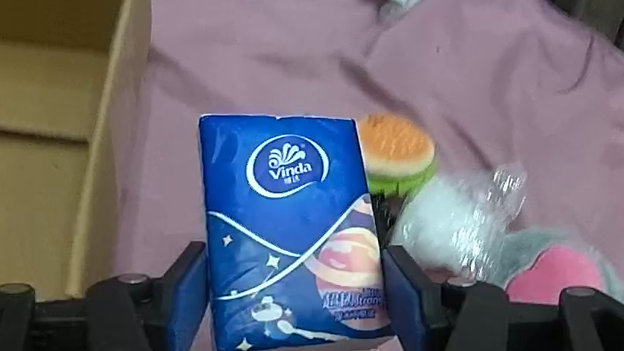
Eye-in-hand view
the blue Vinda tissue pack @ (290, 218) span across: 44 millimeters.
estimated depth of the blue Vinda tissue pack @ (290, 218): 140 millimeters.
